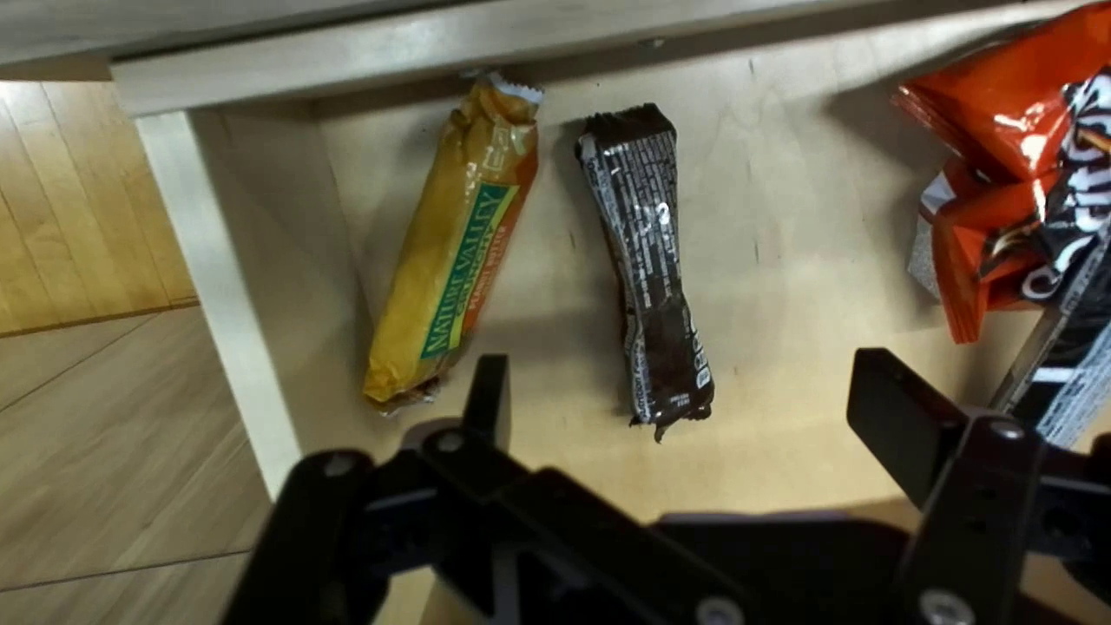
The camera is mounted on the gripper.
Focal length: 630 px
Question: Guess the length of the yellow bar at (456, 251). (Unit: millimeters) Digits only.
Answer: 125

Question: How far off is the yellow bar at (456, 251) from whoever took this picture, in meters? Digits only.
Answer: 0.212

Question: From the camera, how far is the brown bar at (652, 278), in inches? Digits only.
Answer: 7.9

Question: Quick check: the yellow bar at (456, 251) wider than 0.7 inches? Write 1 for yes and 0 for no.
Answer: 1

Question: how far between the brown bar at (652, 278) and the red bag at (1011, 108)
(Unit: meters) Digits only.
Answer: 0.121

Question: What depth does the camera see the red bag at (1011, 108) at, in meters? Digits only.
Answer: 0.194

